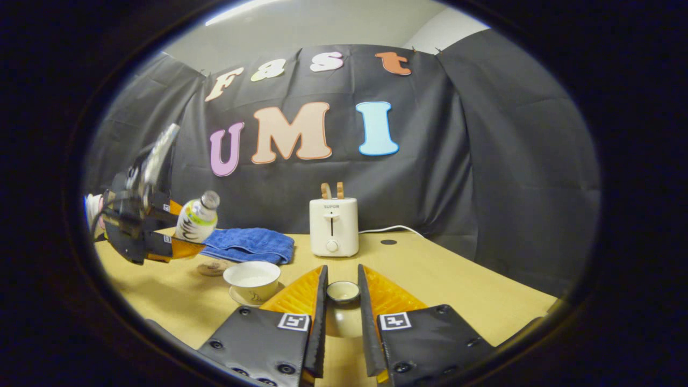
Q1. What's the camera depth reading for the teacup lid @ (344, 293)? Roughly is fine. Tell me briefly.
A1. Estimated at 12 centimetres.

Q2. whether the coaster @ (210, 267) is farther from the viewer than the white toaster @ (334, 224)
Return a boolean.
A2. false

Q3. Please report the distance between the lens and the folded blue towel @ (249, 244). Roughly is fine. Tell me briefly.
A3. 43 centimetres.

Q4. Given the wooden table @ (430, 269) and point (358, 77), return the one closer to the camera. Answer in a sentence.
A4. The closer one is the wooden table @ (430, 269).

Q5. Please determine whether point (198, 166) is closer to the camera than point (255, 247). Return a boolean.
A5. false

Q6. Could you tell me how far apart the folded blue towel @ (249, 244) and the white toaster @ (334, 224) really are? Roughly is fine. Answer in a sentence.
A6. That's roughly 26 centimetres.

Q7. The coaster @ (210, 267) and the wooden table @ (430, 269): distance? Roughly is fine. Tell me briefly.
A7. Roughly 53 centimetres in a straight line.

